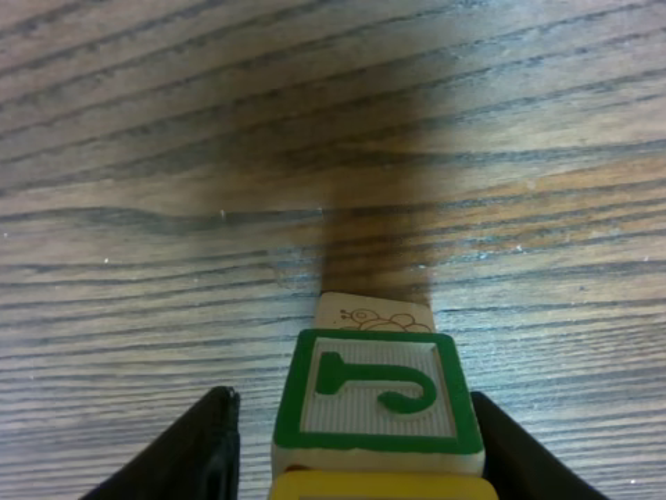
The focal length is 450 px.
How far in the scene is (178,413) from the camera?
139 mm

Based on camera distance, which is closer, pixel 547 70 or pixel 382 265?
pixel 547 70

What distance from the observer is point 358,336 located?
0.300 feet

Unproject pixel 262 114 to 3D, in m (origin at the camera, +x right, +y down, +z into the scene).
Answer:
(-0.016, -0.031, 0.103)

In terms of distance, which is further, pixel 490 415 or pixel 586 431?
pixel 586 431

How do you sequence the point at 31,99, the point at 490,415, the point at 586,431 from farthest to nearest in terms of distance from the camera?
1. the point at 586,431
2. the point at 31,99
3. the point at 490,415

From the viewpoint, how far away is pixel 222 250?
0.383 ft

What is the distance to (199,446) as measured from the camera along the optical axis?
0.070 m

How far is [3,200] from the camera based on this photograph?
0.382ft

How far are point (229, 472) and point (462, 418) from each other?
40 mm

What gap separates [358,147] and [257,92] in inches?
1.01

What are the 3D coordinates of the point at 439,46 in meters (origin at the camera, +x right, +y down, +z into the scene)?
(0.023, -0.043, 0.094)

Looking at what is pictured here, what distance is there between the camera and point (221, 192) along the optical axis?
0.364 ft

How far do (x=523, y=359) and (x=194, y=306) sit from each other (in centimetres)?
9.1

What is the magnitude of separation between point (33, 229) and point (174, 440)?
0.078 metres

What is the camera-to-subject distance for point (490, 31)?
92 millimetres

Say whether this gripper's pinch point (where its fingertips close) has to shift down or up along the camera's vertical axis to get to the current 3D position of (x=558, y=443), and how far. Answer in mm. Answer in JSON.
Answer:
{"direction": "down", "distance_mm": 25}

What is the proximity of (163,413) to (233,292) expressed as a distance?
0.049 m

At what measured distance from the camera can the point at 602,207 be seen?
0.341ft

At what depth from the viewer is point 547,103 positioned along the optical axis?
97 millimetres

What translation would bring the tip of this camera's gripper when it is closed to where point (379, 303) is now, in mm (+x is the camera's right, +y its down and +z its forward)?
(6, -21, 21)

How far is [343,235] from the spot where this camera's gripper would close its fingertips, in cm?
4.2

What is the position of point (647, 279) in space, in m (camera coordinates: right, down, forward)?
(0.081, 0.008, 0.110)

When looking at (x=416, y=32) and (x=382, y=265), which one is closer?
(x=416, y=32)

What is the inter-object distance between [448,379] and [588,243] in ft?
0.188

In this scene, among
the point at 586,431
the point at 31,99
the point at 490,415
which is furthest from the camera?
the point at 586,431

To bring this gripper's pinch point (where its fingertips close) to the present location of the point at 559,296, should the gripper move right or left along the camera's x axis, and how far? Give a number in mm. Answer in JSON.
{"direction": "right", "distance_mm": 53}
